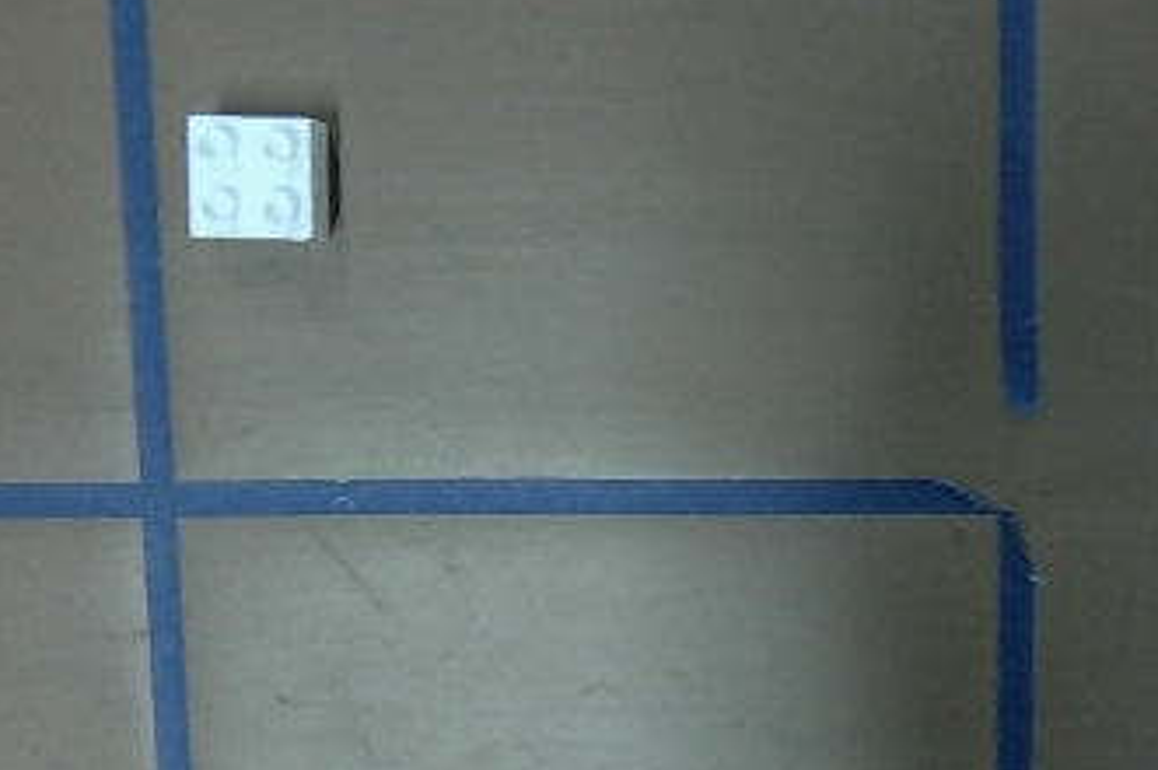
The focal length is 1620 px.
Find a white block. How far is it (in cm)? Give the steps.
Location: (260, 169)
Edges: (190, 178), (327, 178)
Span in pixels = 327 - 190 = 137 px
Actual span ≈ 3.6 cm
Depth = focal length * actual span / span in pixels = 1620 * 3.6 / 137 = 42.6 cm
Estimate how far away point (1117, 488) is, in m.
0.458
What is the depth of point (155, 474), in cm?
46.3
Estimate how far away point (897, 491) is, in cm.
45.9
